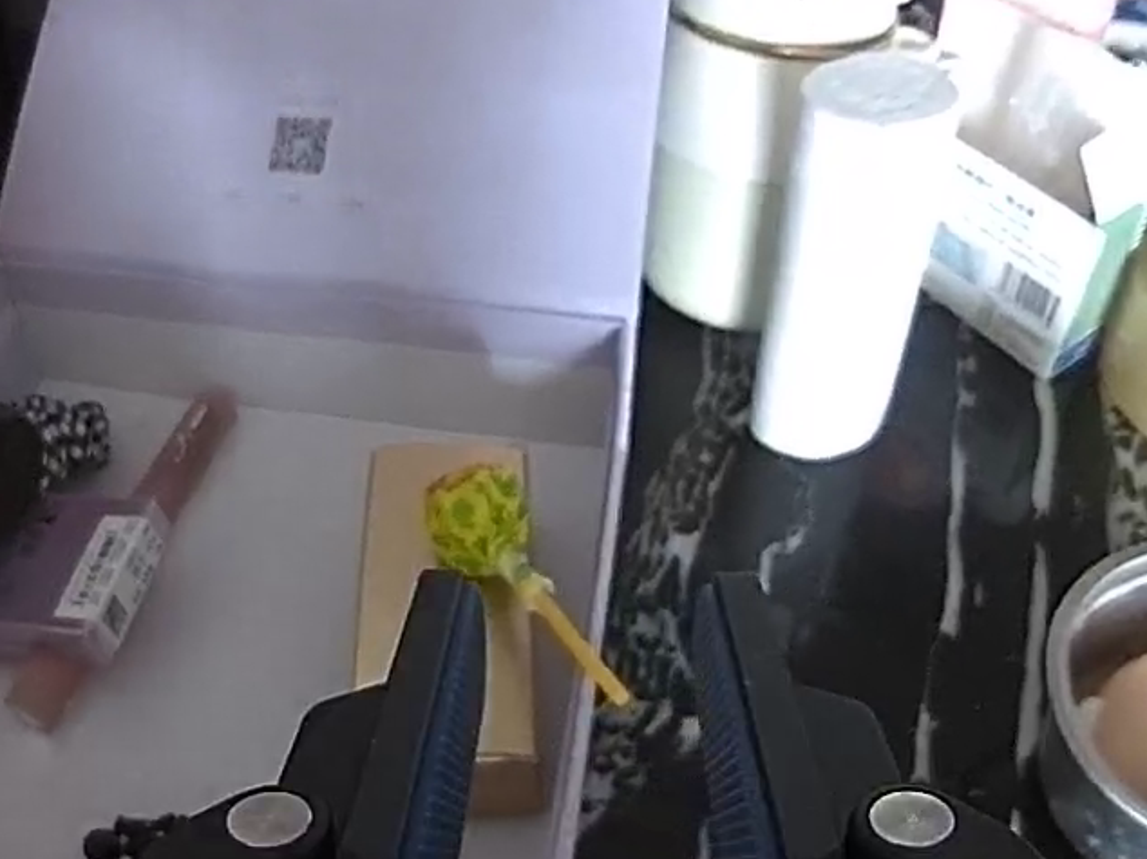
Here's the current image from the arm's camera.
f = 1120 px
### On the image's horizontal axis, does the lollipop at <482, 516> fall left or right of the white tumbler at <840, 254>?
left

### Compared with the lollipop at <482, 516>, is the white tumbler at <840, 254> down or up in the picture?
up

### Quick check: is the white tumbler at <840, 254> narrow enough for fingers that open to 0.098 metres?
yes

